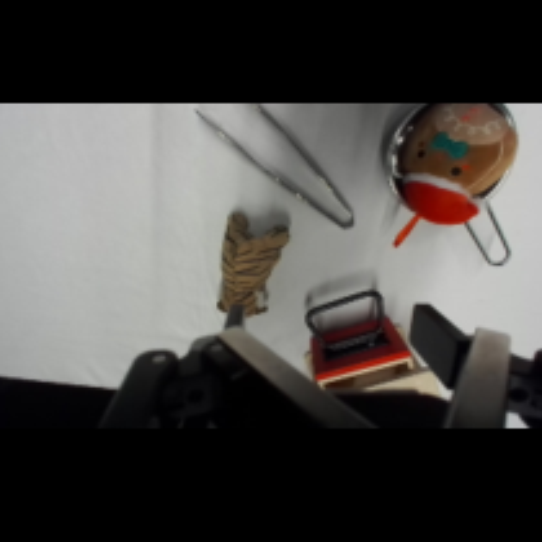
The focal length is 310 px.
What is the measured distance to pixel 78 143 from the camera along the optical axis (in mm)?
398

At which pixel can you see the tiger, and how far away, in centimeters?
(251,267), 37.7 centimeters

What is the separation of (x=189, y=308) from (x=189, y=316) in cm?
1.4

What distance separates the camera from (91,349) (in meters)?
0.510

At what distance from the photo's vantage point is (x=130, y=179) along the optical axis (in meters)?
0.412

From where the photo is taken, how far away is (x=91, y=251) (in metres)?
0.450

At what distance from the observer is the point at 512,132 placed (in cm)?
30.7

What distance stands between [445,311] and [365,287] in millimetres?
126

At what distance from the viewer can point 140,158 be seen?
1.321 ft

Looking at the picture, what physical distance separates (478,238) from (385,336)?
184mm

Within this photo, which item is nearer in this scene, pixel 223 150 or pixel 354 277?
pixel 223 150

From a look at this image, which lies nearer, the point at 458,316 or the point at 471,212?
the point at 471,212

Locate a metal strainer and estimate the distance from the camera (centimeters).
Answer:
[494, 241], 42.7 centimeters

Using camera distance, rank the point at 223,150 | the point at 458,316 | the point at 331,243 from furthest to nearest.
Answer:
the point at 458,316
the point at 331,243
the point at 223,150

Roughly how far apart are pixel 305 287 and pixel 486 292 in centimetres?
25.9

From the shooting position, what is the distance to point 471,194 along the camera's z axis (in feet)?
1.054

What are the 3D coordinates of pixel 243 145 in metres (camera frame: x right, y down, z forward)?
(-0.034, -0.159, 0.393)

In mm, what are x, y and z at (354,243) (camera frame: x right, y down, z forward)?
(116, -38, 434)

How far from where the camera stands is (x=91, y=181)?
0.414 metres
